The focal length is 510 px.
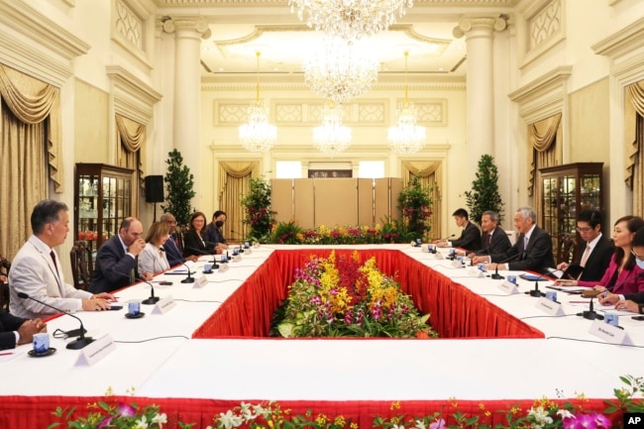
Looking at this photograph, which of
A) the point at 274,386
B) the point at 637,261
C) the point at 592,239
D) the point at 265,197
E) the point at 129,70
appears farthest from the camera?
the point at 265,197

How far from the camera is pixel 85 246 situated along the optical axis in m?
4.29

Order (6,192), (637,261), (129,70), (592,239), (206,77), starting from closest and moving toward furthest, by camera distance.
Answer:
1. (637,261)
2. (592,239)
3. (6,192)
4. (129,70)
5. (206,77)

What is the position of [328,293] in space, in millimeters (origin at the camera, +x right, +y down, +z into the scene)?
(47, 577, 3730)

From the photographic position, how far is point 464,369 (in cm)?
184

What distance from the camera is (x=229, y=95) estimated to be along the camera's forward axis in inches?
539

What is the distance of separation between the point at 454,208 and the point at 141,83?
28.1ft

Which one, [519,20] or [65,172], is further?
[519,20]

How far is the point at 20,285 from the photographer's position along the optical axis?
2885 millimetres

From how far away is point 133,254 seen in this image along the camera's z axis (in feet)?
12.4

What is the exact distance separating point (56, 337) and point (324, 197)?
26.4ft

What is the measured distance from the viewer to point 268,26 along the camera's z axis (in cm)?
1007

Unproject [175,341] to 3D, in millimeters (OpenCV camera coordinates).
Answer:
(-632, 548, 2217)

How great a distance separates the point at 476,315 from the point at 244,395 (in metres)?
2.16

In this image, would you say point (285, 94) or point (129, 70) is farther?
point (285, 94)

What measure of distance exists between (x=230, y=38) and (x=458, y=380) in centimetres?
1034

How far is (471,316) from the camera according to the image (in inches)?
137

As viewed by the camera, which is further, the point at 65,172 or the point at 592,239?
the point at 65,172

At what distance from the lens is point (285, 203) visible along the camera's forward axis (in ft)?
33.2

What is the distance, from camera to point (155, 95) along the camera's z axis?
29.6 feet

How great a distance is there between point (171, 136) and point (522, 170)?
645cm

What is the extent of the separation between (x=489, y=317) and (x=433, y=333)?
1.18 m

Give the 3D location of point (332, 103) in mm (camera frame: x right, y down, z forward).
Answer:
(242, -2583, 11938)
